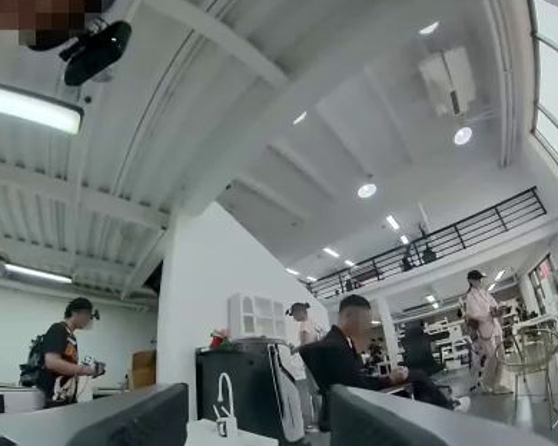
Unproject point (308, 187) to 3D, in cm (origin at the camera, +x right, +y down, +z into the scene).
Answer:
(96.4, -116.2, 734.7)

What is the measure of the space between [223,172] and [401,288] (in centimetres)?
612.5

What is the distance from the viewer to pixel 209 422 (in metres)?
1.013

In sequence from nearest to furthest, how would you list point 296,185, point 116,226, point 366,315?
point 366,315 → point 116,226 → point 296,185

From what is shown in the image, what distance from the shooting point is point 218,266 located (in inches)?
127.72

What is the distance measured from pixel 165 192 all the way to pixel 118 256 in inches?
70.65

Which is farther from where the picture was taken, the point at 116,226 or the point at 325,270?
the point at 325,270

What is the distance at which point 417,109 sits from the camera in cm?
518.5

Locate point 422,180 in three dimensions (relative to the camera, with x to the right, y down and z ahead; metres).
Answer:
(4.350, -1.446, 6.279)

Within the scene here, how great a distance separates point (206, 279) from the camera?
9.672 ft

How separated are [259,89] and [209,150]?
0.642 meters

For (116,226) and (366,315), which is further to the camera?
(116,226)

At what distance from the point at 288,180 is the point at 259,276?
12.992 feet

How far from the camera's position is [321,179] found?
711.9 centimetres

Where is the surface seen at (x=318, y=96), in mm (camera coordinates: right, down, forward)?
(272, -860, 1446)

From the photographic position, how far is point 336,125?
18.559 feet

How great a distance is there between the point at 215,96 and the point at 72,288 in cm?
455.3

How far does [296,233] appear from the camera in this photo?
845.4 centimetres

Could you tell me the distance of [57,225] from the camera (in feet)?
7.058

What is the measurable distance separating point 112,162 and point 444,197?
751.7cm

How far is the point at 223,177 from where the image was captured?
1.890 meters

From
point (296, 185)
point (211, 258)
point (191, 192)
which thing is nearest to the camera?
point (191, 192)

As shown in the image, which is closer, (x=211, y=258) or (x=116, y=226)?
(x=116, y=226)
